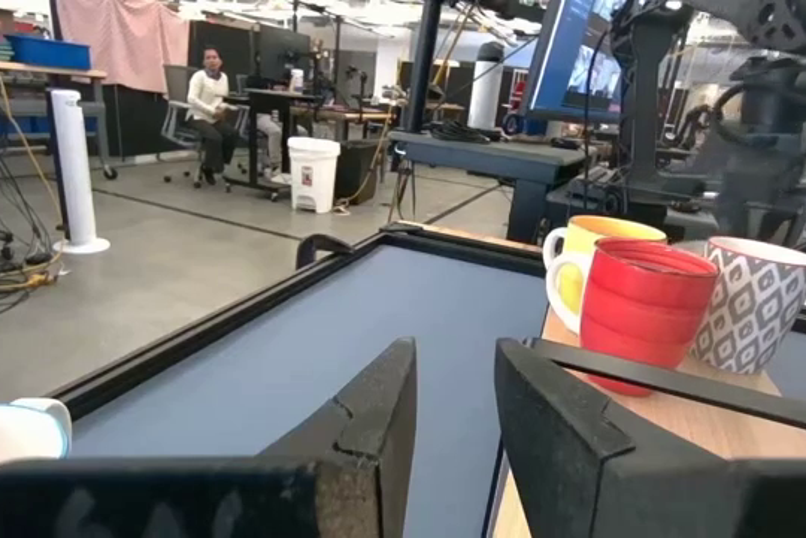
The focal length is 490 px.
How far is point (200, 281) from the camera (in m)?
2.382
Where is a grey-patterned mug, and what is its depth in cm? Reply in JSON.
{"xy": [769, 274], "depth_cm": 38.1}
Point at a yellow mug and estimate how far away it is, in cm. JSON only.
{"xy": [573, 238], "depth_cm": 44.7}
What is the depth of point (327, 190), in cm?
360.6
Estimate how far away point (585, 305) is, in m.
0.386
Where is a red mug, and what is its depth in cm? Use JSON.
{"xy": [650, 290], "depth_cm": 34.3}
